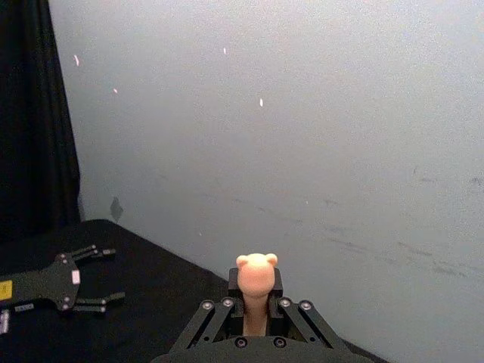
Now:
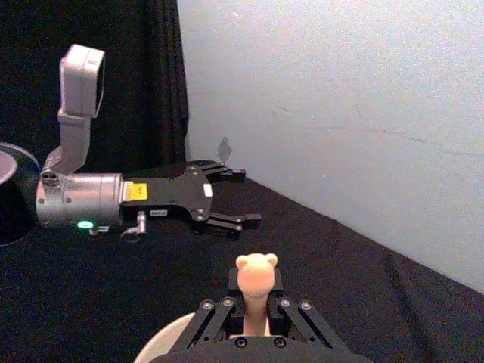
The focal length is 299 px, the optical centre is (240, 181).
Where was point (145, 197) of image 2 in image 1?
[10, 296]
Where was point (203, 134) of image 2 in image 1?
[95, 192]
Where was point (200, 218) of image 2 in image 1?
[65, 307]
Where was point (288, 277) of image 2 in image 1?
[162, 336]
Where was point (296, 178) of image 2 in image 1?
[179, 236]
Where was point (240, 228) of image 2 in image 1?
[104, 309]
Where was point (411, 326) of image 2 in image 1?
out of view
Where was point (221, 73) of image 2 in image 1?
[107, 139]
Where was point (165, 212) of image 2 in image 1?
[31, 305]
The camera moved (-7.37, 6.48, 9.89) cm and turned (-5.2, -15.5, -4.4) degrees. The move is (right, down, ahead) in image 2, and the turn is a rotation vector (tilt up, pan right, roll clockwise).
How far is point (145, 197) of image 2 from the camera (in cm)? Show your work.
In image 1: (10, 296)
Lens distortion: small
With the camera's turn undone = (10, 296) rotated by (5.2, 15.5, 4.4) degrees = (117, 240)
Disparity in y = 240 - 197 = 43 px
Pixels from centre = 240 - 181 = 59 px
Depth = (focal length · move down - pixels from centre · move ahead) / disparity = (299 · 6.48 - 59 · 9.89) / 43 = (1937.52 - 583.51) / 43 = 1354.01 / 43 = 31.5 cm
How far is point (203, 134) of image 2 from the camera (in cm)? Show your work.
In image 1: (95, 192)
Lens distortion: small
With the camera's turn undone = (95, 192) rotated by (5.2, 15.5, 4.4) degrees = (186, 158)
Disparity in y = 158 - 134 = 24 px
Pixels from centre = 158 - 181 = -23 px
Depth = (focal length · move down - pixels from centre · move ahead) / disparity = (299 · 6.48 - (-23) · 9.89) / 24 = (1937.52 - (-227.47)) / 24 = 2164.99 / 24 = 90.2 cm
